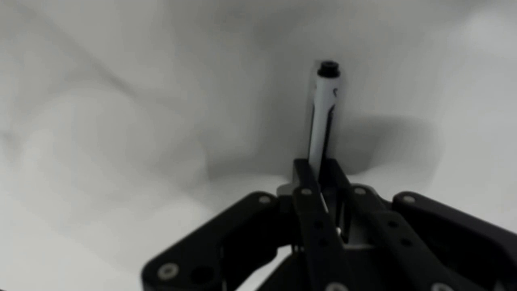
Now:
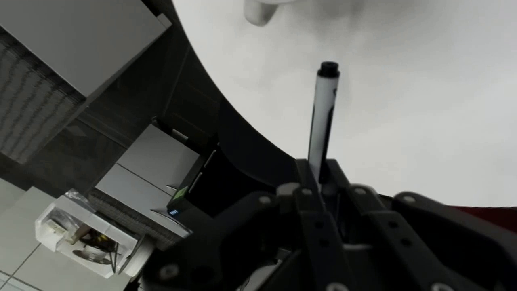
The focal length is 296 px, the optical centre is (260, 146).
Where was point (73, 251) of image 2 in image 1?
out of view
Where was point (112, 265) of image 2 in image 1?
out of view
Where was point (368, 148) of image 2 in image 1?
[102, 259]
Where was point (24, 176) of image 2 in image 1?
out of view
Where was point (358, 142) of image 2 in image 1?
[81, 251]
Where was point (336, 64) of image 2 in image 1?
moved
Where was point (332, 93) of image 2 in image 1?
moved
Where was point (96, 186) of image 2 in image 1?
out of view
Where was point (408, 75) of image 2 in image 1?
[104, 132]
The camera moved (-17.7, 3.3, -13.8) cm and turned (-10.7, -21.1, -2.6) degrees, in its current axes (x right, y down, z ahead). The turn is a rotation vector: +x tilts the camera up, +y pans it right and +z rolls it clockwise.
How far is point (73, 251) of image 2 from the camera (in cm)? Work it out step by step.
In image 1: out of view, so can't triangulate
Depth ≈ 166.3 cm
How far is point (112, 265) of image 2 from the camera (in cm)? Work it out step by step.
In image 1: out of view, so can't triangulate
Depth ≈ 156.7 cm
